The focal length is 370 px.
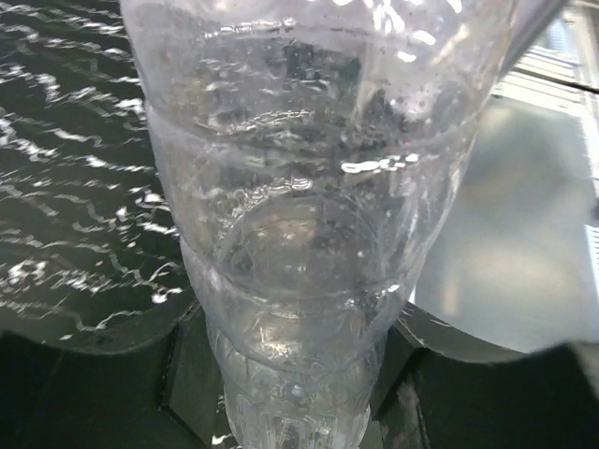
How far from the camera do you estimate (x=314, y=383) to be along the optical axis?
95mm

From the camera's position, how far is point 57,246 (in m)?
0.51

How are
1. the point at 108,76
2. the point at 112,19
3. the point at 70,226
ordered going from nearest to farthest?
the point at 70,226 < the point at 108,76 < the point at 112,19

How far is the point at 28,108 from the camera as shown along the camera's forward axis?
588mm

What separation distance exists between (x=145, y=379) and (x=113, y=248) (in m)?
0.51

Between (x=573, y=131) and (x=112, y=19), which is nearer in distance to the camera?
(x=112, y=19)

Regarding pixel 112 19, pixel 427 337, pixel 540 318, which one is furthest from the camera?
pixel 112 19

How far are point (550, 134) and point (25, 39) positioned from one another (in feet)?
3.40

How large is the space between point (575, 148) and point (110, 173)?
900mm

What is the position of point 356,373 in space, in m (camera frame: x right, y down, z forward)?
(0.015, 0.039, 0.097)

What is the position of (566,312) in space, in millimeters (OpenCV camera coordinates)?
(439, 140, 596)

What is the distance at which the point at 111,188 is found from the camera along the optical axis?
1.825 ft

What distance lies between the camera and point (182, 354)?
0.08 meters

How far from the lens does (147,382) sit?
0.07 m

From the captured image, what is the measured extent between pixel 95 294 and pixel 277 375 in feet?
1.59

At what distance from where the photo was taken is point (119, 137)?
0.59m

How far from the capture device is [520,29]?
652 mm

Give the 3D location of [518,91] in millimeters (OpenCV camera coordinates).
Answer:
(484, -305, 806)

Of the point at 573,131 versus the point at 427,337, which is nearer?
the point at 427,337

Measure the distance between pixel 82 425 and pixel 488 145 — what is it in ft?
2.64

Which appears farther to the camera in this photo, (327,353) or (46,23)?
(46,23)

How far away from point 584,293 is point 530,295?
0.11 meters

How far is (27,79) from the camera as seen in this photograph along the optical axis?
2.006 ft
